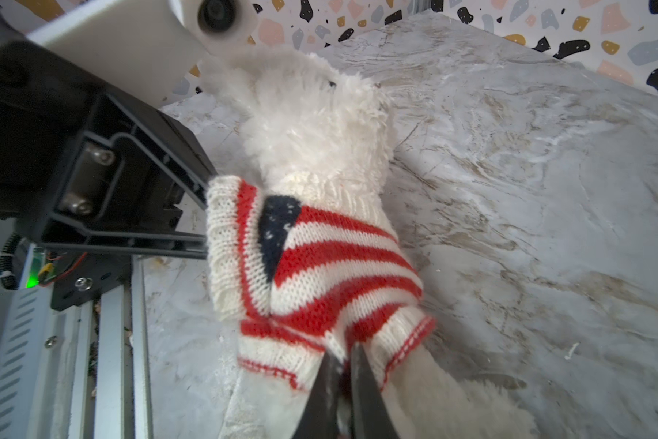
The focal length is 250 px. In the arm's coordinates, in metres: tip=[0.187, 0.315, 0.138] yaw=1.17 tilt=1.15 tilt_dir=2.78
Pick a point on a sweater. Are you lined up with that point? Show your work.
Sweater: at (325, 266)
Where the gripper would land, going straight down: (357, 393)
Error right in the picture ≈ -0.005 m
Error up in the picture ≈ 0.028 m
Picture right, in the arm's axes = (cos(yaw), sin(yaw)) = (cos(1.17), sin(1.17)) = (0.390, 0.921)
Picture up, in the arm's axes = (-sin(yaw), cos(yaw)) = (-0.921, 0.390)
Move = error right * picture right + error up * picture up = -0.005 * (0.390, 0.921) + 0.028 * (-0.921, 0.390) = (-0.028, 0.006) m
Target = tip + move = (0.187, 0.315) + (-0.028, 0.006) = (0.159, 0.321) m
Distance to move = sqrt((-0.028)^2 + 0.006^2) = 0.029 m
Lined up (within 0.02 m)? 0.029 >= 0.02, so no
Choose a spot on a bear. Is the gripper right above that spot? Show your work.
Bear: at (303, 113)
Where the gripper would land, going straight down: (357, 393)
Error right in the picture ≈ -0.021 m
Error up in the picture ≈ 0.119 m
Picture right, in the arm's axes = (cos(yaw), sin(yaw)) = (cos(1.17), sin(1.17)) = (0.390, 0.921)
Picture up, in the arm's axes = (-sin(yaw), cos(yaw)) = (-0.921, 0.390)
Move = error right * picture right + error up * picture up = -0.021 * (0.390, 0.921) + 0.119 * (-0.921, 0.390) = (-0.118, 0.027) m
Target = tip + move = (0.187, 0.315) + (-0.118, 0.027) = (0.069, 0.342) m
Distance to move = sqrt((-0.118)^2 + 0.027^2) = 0.121 m
Lined up (within 0.02 m)? 0.121 >= 0.02, so no
